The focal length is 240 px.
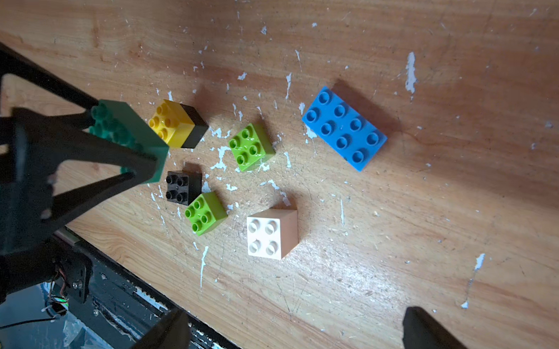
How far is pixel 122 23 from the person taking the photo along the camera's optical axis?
12.86 inches

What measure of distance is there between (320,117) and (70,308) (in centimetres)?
51.7

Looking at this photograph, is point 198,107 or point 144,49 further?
point 144,49

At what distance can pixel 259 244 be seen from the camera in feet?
0.666

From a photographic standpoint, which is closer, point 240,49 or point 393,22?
point 393,22

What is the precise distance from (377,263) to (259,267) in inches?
4.66

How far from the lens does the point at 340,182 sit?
0.686 feet

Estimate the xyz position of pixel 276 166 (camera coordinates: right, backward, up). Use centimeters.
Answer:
(-0.3, -23.7, 0.7)

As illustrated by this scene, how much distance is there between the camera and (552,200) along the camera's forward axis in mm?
145

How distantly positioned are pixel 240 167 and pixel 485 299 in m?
0.220

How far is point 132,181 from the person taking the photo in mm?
178

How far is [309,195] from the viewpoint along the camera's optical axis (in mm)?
222

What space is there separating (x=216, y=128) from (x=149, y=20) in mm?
156

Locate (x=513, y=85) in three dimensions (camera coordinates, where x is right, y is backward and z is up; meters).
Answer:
(0.156, -0.152, 0.055)

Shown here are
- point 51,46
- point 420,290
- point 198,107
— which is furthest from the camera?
point 51,46

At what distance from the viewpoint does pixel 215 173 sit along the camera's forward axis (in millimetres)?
272

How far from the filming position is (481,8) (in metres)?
0.159

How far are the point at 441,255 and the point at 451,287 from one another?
0.077ft

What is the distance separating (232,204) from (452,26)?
0.237 m

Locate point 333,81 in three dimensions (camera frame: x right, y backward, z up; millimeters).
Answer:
(47, -208, 75)

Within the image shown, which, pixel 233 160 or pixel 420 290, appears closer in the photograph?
pixel 420 290

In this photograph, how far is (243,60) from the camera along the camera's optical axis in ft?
0.813

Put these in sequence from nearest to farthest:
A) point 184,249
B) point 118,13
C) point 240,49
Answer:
point 240,49
point 184,249
point 118,13
